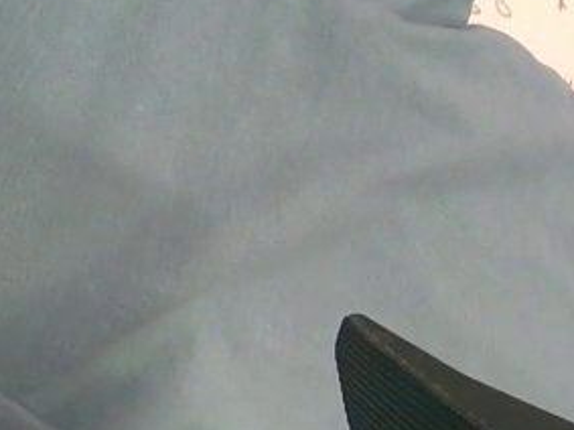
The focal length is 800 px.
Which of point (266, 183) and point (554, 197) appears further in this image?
point (554, 197)

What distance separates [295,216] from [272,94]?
0.106ft

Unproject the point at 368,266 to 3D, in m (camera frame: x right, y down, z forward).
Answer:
(0.022, 0.015, 0.237)

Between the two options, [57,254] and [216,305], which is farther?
[216,305]

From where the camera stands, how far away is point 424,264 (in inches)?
9.98

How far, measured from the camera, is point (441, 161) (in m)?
0.253

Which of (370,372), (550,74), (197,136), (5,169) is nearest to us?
(370,372)

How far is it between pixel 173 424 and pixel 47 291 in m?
0.048

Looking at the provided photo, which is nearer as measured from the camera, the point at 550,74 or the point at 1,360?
the point at 1,360

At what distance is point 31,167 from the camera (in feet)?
0.529

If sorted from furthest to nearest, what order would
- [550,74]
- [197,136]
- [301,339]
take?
[550,74] → [301,339] → [197,136]

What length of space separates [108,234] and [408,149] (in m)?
0.103

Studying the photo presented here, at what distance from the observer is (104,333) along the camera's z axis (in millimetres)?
177

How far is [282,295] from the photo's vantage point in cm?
21.5

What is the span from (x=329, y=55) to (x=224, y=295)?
0.234 ft

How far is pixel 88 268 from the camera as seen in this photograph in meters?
0.173

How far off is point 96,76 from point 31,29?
0.058 feet

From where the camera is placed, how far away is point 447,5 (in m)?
0.252

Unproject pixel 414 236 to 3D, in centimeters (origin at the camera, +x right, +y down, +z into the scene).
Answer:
(3.7, 0.7, 25.0)

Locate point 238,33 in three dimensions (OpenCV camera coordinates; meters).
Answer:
(-0.013, -0.045, 0.201)

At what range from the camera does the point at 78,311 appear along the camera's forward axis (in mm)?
172

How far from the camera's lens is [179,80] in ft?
0.619
